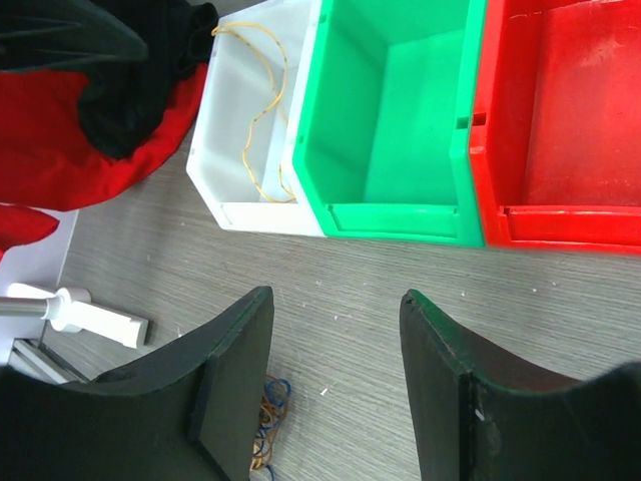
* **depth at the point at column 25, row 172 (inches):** 19.0
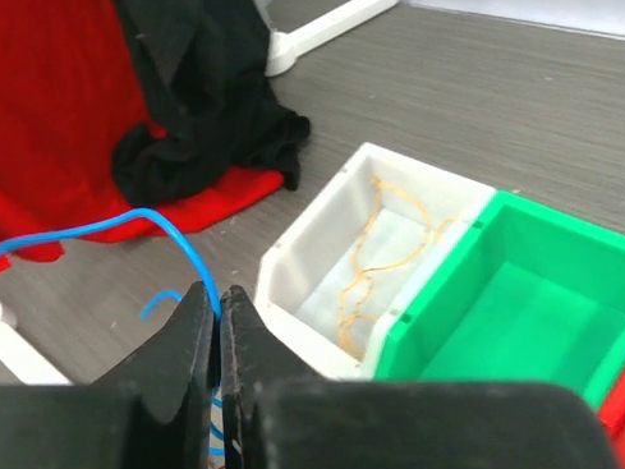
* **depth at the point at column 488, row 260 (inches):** 17.6
